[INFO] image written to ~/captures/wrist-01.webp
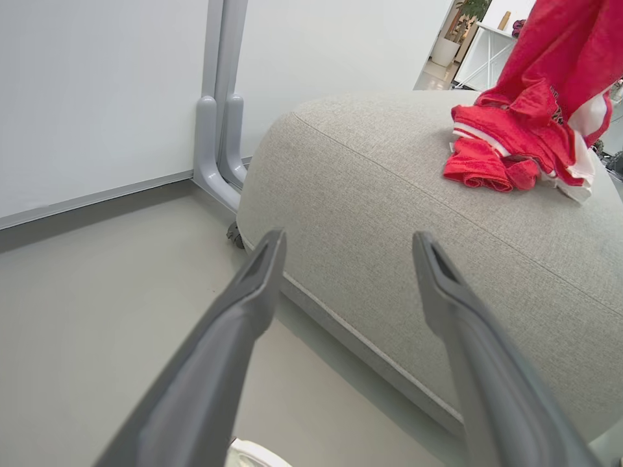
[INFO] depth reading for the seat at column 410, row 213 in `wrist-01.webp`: 339 millimetres
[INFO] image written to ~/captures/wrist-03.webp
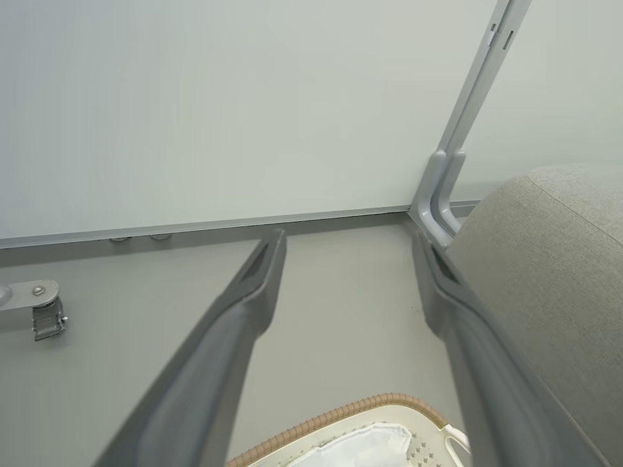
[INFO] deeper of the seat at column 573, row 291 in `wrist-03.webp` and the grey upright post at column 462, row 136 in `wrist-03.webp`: The grey upright post
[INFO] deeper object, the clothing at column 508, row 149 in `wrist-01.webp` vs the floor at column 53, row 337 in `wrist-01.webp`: The floor
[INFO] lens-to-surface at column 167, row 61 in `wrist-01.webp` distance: 514 millimetres
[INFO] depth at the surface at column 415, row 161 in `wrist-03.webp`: 699 millimetres
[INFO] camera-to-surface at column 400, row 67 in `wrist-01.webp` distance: 1100 millimetres
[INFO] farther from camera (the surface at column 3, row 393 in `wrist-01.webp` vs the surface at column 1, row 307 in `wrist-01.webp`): The surface at column 1, row 307 in `wrist-01.webp`
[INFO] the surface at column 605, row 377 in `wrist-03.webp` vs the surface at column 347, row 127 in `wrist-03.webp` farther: The surface at column 347, row 127 in `wrist-03.webp`
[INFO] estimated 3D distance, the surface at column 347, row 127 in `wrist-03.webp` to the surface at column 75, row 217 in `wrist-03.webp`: 481 millimetres
